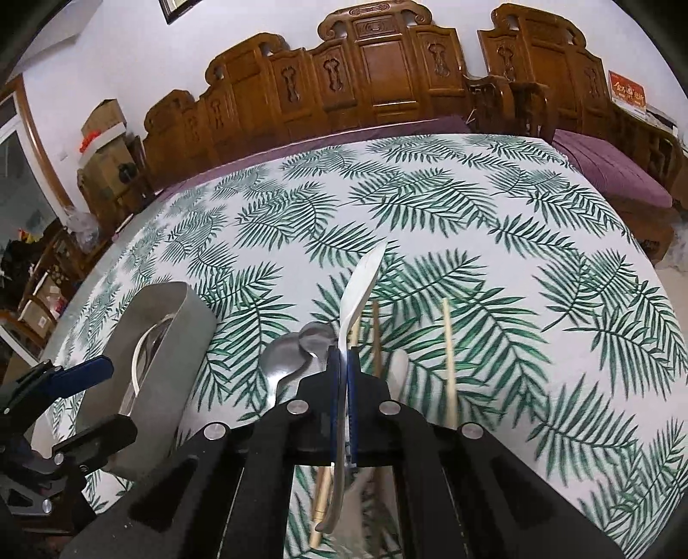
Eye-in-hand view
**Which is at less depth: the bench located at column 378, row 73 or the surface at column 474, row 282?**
the surface at column 474, row 282

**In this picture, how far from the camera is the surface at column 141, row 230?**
about 24.9 inches

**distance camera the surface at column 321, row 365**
about 7.8 inches

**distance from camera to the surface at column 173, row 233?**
about 19.2 inches

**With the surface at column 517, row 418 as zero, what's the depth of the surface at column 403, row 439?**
about -2.6 inches

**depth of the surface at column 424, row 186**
about 13.4 inches

